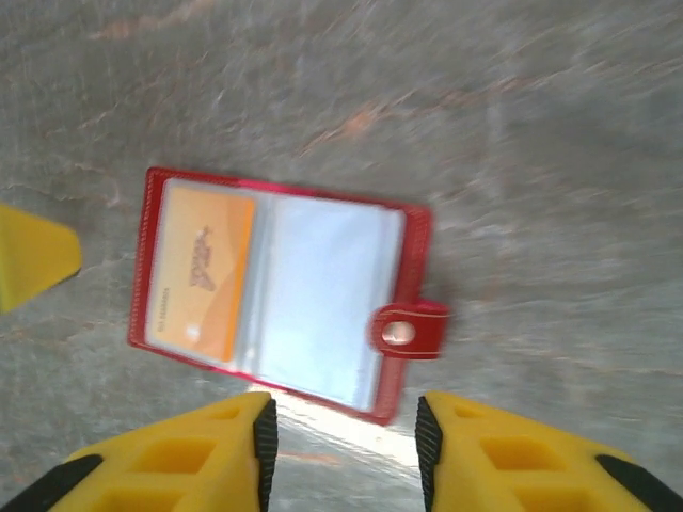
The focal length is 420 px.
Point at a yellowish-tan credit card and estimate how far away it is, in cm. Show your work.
Pixel: (205, 229)
Endpoints: (187, 351), (211, 187)
Apparent size = √((211 - 187)² + (351 - 187)²) = 166 px
Actual size ≈ 8.9 cm
Depth = focal length × actual size / apparent size = 420 × 8.9 / 166 = 22.5 cm
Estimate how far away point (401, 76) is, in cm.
19.2
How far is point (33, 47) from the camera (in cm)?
26.9
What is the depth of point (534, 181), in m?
0.175
